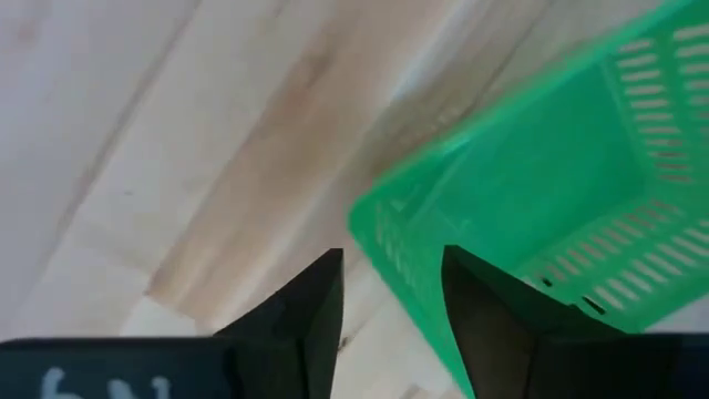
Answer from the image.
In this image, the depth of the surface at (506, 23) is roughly 16.6 cm.
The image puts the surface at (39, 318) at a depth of 18.6 cm.
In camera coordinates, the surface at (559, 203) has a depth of 19.5 cm.
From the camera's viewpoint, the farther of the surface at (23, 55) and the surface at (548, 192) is the surface at (548, 192).
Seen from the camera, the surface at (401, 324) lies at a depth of 21.1 cm.
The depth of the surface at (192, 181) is 17.3 cm.
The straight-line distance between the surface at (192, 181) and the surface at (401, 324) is 13.8 cm.
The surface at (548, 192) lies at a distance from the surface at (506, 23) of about 8.8 cm.
